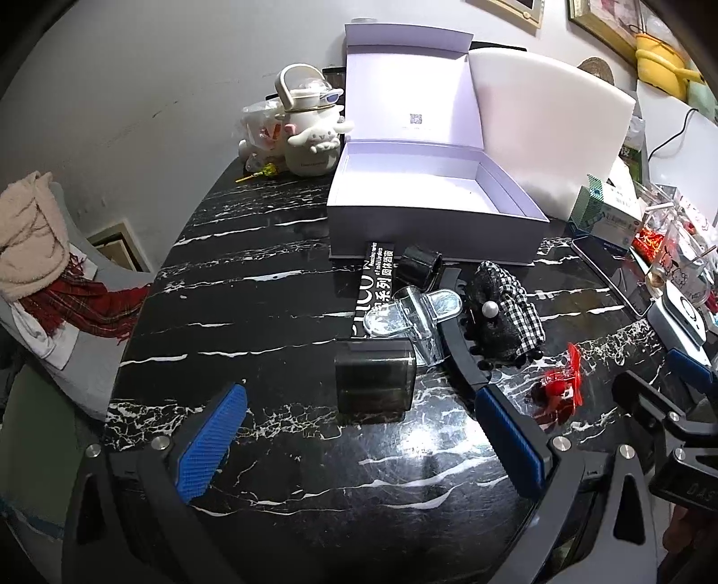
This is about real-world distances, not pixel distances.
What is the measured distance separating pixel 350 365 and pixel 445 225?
0.535 ft

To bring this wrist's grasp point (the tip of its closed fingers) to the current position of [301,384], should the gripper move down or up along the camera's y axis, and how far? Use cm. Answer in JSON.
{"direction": "down", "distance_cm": 2.1}

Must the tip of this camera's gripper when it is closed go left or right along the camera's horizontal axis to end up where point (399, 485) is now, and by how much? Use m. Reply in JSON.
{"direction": "right", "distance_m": 0.024}

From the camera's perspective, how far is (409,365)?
0.14 meters

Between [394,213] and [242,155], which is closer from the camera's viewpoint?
[394,213]

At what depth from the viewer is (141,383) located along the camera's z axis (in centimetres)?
17.6

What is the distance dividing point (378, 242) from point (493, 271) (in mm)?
108

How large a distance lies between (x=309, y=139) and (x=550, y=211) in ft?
1.25

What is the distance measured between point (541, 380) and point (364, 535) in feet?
0.54

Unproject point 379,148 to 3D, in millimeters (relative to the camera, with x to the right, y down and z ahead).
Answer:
(33, -241, 378)

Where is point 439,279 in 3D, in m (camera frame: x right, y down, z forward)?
(0.075, -0.022, 0.245)

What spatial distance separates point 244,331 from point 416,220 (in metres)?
0.18

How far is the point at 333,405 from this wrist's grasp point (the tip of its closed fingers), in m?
0.05

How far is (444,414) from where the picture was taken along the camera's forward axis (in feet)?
0.54

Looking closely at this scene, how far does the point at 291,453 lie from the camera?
0.490 feet

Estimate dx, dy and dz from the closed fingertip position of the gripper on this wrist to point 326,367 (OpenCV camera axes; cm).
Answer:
(-2.2, 1.0, 6.0)

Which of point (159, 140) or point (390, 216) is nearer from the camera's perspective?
point (390, 216)

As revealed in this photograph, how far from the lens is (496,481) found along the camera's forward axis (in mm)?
129

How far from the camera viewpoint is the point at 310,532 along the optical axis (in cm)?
11.5

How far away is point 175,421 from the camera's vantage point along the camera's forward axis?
15.8cm

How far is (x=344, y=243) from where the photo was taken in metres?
0.26

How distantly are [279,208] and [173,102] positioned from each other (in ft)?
1.70

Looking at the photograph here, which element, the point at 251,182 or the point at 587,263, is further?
the point at 251,182

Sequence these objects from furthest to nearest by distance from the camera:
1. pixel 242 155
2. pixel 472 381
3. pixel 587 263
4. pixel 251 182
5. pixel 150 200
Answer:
1. pixel 150 200
2. pixel 242 155
3. pixel 251 182
4. pixel 587 263
5. pixel 472 381

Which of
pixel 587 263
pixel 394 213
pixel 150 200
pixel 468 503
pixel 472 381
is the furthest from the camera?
pixel 150 200

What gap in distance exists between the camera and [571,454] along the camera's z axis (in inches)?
2.12

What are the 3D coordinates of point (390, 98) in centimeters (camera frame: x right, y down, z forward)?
(5.2, -33.3, 35.4)
